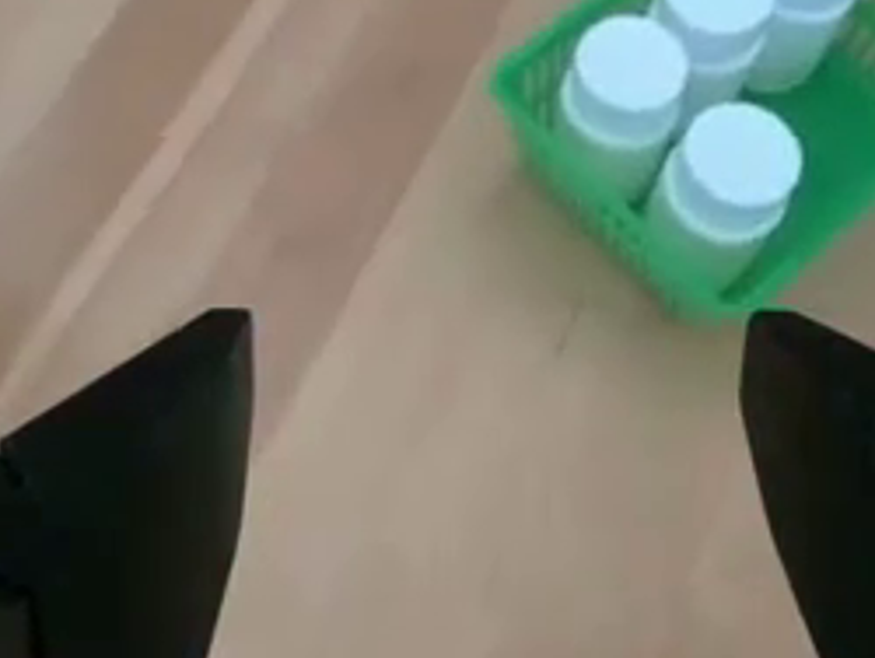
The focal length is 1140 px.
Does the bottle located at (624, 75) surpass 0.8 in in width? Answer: Yes.
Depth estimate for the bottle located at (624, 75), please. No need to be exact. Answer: 0.36 m.
